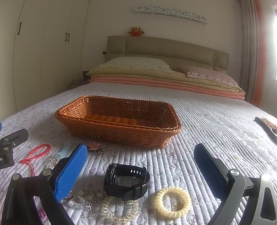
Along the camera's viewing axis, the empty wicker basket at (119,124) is 0.24 m out.
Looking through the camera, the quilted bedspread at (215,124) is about 0.43 m away.
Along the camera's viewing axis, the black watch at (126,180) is 0.18 m out.
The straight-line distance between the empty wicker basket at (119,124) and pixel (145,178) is 0.11 m.
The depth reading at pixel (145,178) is 0.17 m.
